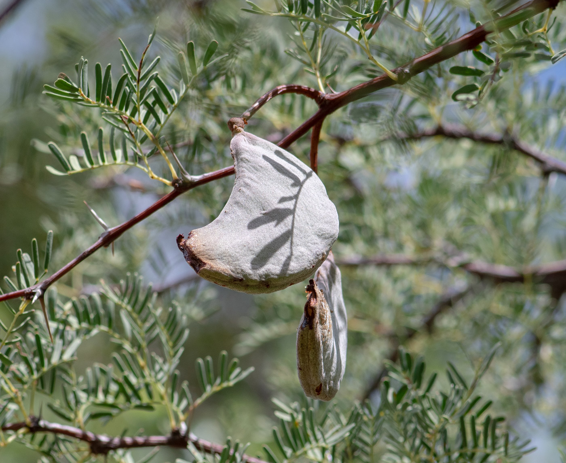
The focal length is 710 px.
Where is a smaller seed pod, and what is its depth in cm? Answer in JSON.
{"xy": [322, 335], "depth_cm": 24.8}
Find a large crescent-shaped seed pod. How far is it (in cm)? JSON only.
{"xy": [264, 221], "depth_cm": 24.2}
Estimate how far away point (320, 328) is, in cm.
24.7
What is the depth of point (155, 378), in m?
0.351
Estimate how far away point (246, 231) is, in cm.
23.9
